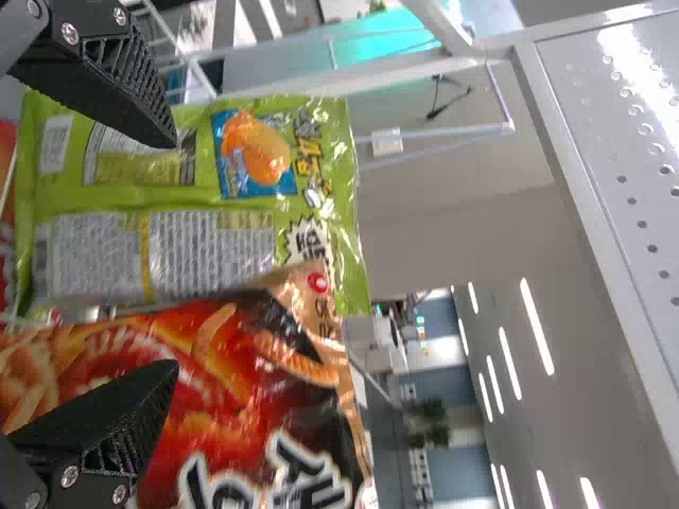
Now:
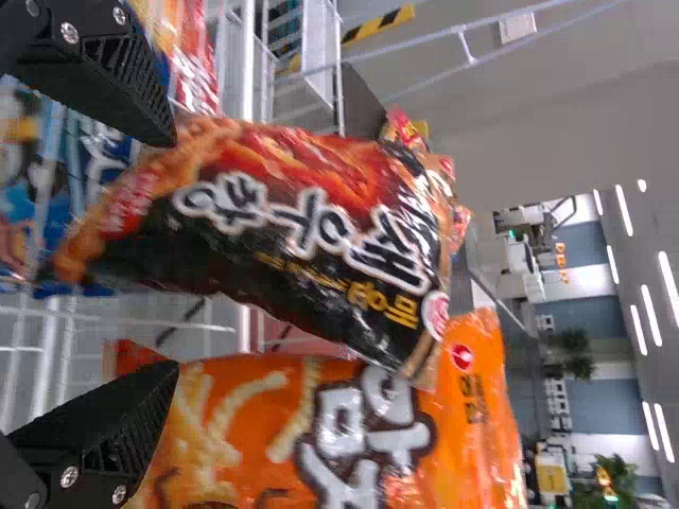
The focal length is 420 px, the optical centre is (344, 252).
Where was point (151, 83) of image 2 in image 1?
on the gripper
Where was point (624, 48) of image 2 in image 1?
[472, 177]
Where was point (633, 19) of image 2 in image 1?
[477, 155]
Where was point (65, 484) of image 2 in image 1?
on the gripper
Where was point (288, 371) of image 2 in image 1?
out of view
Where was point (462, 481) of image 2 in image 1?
out of view
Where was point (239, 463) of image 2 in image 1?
out of view
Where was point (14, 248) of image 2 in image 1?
out of view
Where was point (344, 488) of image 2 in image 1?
out of view
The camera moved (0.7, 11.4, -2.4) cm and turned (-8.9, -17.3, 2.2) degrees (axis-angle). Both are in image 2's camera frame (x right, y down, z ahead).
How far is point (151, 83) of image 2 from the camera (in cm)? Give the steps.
Match in image 1: it moves with the camera, so can't triangulate
Estimated depth ~ 13.6 cm
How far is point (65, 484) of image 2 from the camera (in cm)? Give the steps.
Match in image 1: it moves with the camera, so can't triangulate
Estimated depth ~ 9.5 cm
